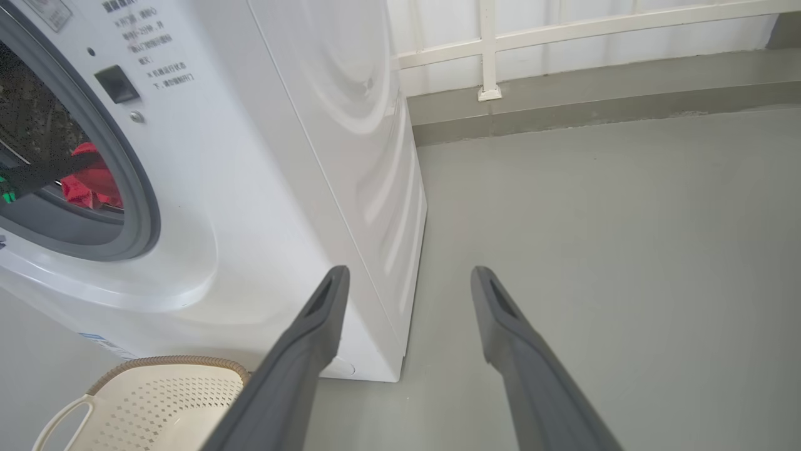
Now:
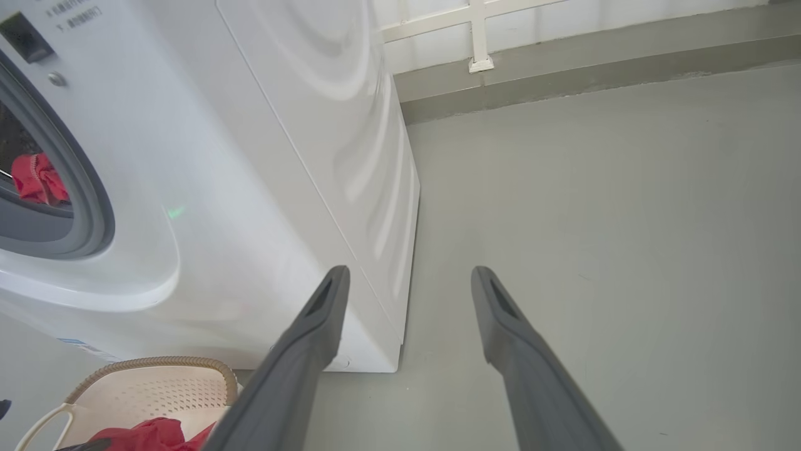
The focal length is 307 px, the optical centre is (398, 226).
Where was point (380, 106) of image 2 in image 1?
[395, 135]
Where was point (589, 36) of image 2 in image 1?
[593, 71]
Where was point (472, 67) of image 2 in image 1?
[480, 96]
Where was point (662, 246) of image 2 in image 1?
[652, 276]
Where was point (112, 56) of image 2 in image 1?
[196, 108]
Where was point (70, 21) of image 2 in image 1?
[166, 82]
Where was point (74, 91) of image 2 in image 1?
[150, 127]
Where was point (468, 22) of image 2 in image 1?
[479, 55]
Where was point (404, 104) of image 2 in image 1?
[415, 127]
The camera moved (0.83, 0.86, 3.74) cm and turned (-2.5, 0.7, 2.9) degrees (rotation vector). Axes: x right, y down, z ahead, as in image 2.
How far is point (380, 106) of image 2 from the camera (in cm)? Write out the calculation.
Same point in image 1: (395, 135)
Lens distortion: small
Without the rotation = (395, 135) rotated by (2.5, -0.7, -2.9) degrees = (386, 121)
Shift in y = 121 - 106 = 15 px
Pixels from centre = 121 - 226 = -105 px
Depth = (focal length · move down - pixels from centre · move ahead) / shift = (307 · 0.86 - (-105) · 3.74) / 15 = (264.02 - (-392.7)) / 15 = 656.72 / 15 = 43.8 cm
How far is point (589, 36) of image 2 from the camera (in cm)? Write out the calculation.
Same point in image 1: (593, 71)
Lens distortion: small
Without the rotation = (593, 71) rotated by (2.5, -0.7, -2.9) degrees = (584, 45)
Shift in y = 45 - 36 = 9 px, too small to triangulate
Depth ≈ 85.1 cm
